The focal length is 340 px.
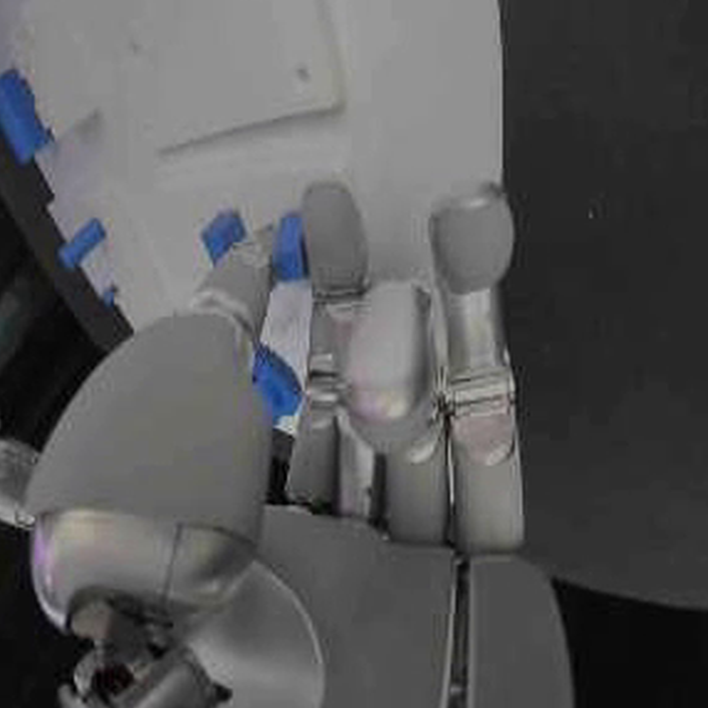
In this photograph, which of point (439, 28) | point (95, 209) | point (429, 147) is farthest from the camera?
point (95, 209)

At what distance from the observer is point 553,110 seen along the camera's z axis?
8.8cm

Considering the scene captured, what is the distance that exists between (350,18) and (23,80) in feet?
0.833

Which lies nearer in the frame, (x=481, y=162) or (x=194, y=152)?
(x=481, y=162)

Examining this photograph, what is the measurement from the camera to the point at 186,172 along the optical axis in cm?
15.0

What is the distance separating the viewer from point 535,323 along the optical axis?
0.140m

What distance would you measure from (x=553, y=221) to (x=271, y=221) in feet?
0.383

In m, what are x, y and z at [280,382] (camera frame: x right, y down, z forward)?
(-0.049, 0.016, 0.226)

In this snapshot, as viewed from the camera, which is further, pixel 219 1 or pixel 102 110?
pixel 102 110

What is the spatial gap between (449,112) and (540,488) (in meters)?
0.203

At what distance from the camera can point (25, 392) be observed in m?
0.748

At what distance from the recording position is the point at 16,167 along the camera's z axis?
0.248 m

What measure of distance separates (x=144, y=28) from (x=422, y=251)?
5.61 inches

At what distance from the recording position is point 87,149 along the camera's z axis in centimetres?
16.7

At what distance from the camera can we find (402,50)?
0.090 m

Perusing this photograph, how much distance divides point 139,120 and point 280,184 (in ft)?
0.280

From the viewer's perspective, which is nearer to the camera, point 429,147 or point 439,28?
point 439,28

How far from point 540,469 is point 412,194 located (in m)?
0.166

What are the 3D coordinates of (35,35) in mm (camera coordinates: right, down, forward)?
(-160, -136, 89)

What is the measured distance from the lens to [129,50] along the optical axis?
10.5 centimetres

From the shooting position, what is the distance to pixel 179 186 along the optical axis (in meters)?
0.156

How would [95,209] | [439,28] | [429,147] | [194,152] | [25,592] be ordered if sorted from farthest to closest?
[25,592] → [95,209] → [194,152] → [429,147] → [439,28]

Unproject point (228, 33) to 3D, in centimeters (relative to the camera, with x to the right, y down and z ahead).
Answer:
(-4.0, -9.2, 9.2)
